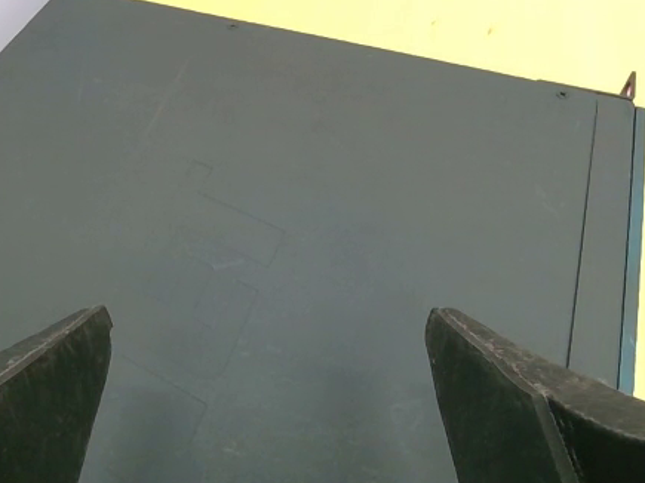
| farther of the spot at pixel <193, 408> and the spot at pixel <18, 385> | The spot at pixel <193, 408>. |
| the spot at pixel <132, 212> ↔ the spot at pixel <193, 408> distance | 8.4 centimetres. |
| the spot at pixel <166, 114> z-depth | 25.2 centimetres. |
| the spot at pixel <100, 203> ↔ the spot at pixel <166, 114> distance | 5.3 centimetres. |
| the spot at pixel <610, 206> / the spot at pixel <18, 385> distance | 20.7 centimetres. |
| the spot at pixel <132, 212> or the spot at pixel <319, 415> farther away | The spot at pixel <132, 212>. |
